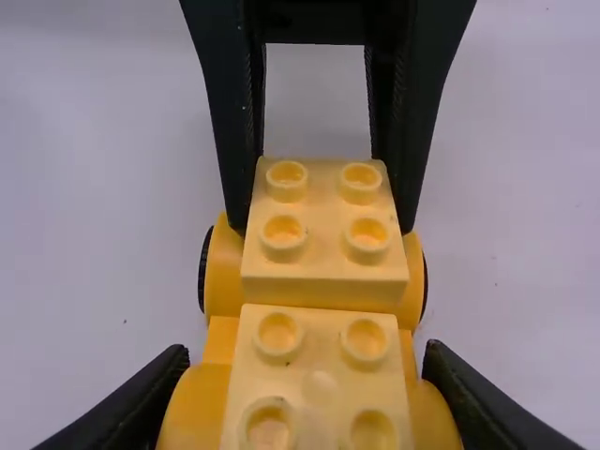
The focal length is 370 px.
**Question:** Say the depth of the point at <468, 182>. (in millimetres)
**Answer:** Roughly 164 mm.

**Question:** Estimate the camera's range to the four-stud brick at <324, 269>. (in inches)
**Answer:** Approximately 3 in.

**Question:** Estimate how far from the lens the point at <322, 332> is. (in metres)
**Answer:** It's about 0.07 m away.

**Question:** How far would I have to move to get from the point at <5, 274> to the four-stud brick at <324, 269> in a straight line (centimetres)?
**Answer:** I get 11 cm.

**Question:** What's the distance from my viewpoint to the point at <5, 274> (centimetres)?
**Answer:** It's about 12 cm away.

